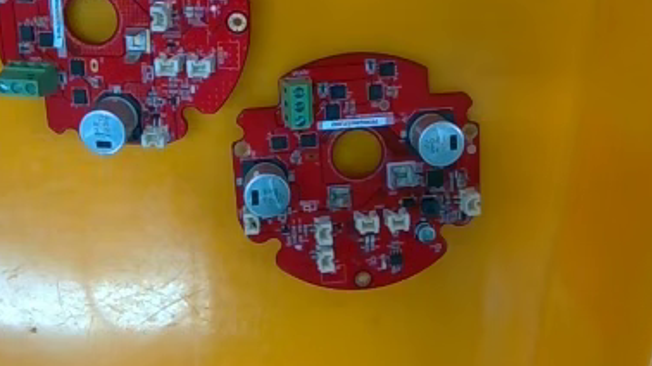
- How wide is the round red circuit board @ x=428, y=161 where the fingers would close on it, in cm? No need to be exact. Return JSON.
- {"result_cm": 9}
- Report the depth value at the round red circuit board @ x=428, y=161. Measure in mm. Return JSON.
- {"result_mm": 234}
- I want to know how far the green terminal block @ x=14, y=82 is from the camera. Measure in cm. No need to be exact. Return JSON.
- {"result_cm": 23}
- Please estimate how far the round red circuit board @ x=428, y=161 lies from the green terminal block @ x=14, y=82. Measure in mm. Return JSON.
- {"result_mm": 143}
